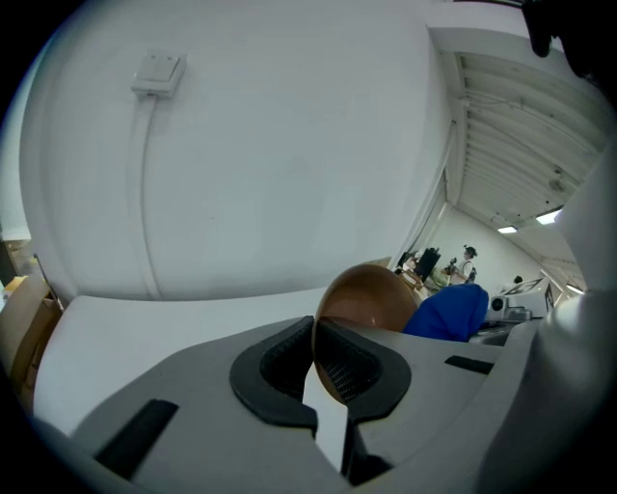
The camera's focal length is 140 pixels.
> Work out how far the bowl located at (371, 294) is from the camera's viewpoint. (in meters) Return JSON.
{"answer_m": 0.145}
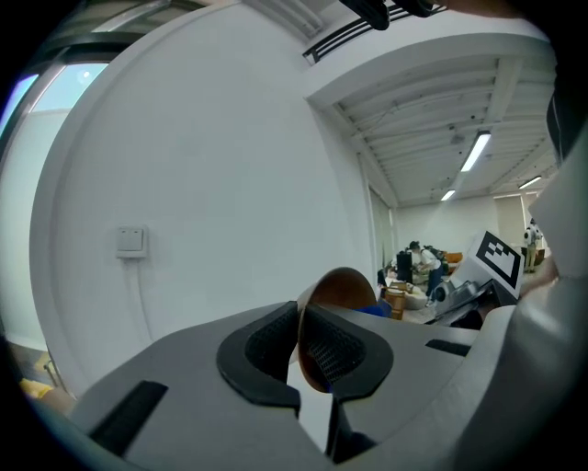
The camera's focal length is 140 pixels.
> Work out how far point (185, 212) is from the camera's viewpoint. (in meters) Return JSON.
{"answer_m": 0.348}
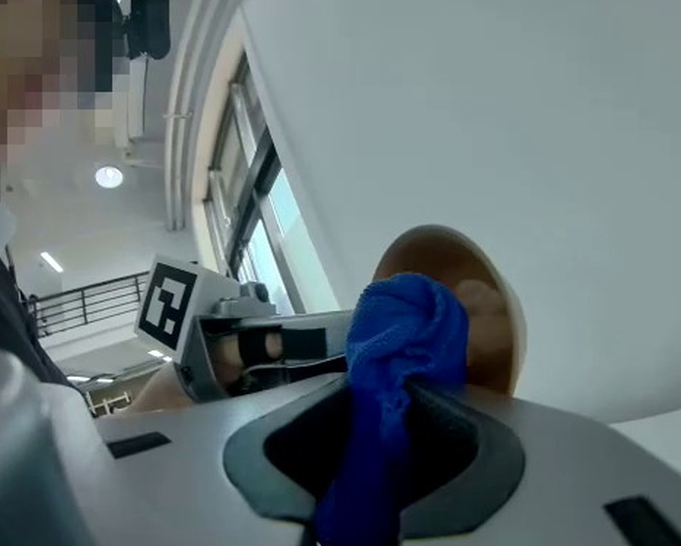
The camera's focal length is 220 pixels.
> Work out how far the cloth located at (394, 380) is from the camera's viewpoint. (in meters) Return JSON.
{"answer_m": 0.086}
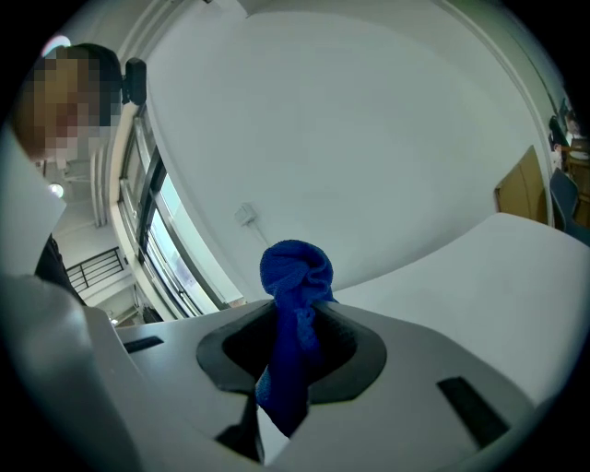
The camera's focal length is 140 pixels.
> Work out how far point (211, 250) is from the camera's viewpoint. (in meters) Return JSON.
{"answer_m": 0.766}
